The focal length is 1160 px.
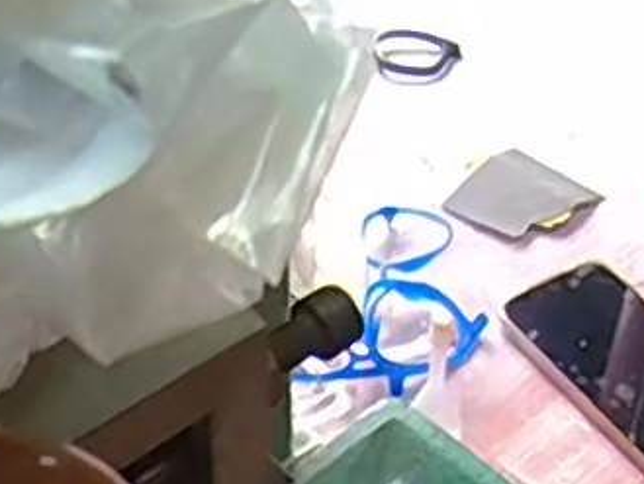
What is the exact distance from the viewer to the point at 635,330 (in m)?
0.612

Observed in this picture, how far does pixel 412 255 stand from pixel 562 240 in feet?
0.316

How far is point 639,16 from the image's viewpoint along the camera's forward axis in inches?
47.10

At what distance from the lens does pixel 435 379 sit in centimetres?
53.1

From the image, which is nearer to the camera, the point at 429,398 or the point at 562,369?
the point at 429,398

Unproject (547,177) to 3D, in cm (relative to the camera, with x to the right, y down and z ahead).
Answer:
(14.1, -4.1, 72.1)

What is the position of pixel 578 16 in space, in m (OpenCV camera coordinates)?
(0.283, -0.249, 1.267)

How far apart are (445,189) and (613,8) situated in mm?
598

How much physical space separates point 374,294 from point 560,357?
4.10 inches

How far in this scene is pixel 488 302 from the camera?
0.635 metres

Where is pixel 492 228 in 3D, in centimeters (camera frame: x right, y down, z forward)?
(10.3, -0.8, 69.6)

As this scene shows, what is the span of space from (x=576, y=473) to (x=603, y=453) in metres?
0.017

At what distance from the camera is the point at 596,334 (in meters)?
0.609

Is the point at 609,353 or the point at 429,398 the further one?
the point at 609,353

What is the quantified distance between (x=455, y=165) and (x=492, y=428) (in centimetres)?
20.5

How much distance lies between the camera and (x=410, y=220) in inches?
26.94

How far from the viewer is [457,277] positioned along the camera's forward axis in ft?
2.123

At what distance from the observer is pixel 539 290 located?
63.4cm

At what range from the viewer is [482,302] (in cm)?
63.6

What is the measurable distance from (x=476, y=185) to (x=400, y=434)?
0.260 m
